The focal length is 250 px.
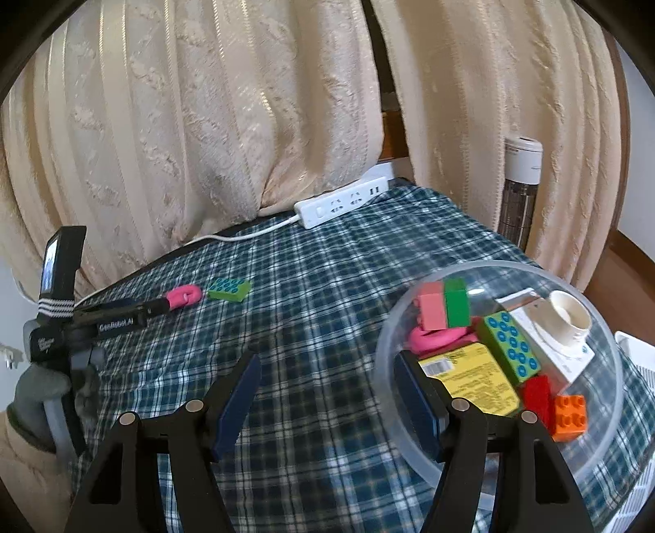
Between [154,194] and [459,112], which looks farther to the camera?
[154,194]

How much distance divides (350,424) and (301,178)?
1.402 feet

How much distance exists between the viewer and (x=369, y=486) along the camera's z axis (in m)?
0.130

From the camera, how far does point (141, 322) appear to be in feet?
0.581

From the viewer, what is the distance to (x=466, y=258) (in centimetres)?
27.6

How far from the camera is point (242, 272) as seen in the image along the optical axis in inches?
14.52

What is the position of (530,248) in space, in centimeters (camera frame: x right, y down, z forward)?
(69.8, -13.8, 66.1)

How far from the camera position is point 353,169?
39.2 centimetres

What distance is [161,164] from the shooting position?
380mm

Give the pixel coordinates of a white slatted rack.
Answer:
(639, 353)

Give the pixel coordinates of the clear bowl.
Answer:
[500,271]

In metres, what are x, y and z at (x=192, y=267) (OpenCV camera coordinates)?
(-0.261, -0.040, 0.429)

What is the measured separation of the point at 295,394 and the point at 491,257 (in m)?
0.275

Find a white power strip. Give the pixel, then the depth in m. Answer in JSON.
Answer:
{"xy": [342, 203], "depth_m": 0.432}

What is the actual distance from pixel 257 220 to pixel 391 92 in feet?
1.357

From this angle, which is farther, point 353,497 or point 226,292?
point 226,292

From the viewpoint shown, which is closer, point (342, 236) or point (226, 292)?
point (226, 292)

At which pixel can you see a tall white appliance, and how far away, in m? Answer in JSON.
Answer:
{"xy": [520, 193], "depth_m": 0.431}

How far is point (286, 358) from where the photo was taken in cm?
23.0

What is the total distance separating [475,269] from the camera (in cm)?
22.4

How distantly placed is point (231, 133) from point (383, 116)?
31.8 cm
